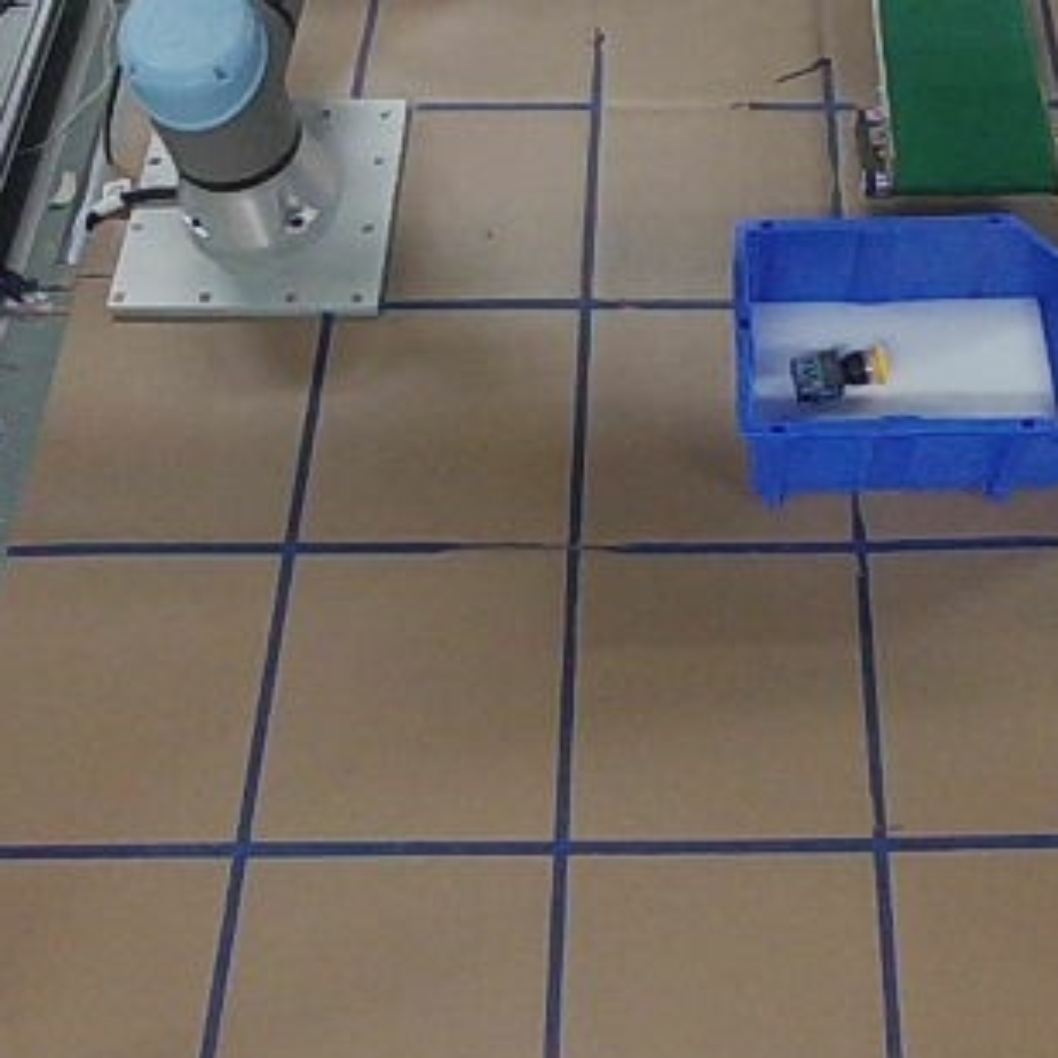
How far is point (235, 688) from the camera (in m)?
1.004
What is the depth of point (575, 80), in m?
1.312
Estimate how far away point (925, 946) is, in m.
0.910
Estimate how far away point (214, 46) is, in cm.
102.5
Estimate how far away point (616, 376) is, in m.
1.146
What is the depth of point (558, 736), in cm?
98.5
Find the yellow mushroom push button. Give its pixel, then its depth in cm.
(819, 376), 107.9 cm
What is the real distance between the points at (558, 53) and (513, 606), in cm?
60.2
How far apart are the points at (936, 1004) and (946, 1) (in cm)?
90.1
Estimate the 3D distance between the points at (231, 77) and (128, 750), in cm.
53.7
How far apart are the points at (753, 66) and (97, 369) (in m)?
0.700
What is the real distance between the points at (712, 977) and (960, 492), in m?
0.429
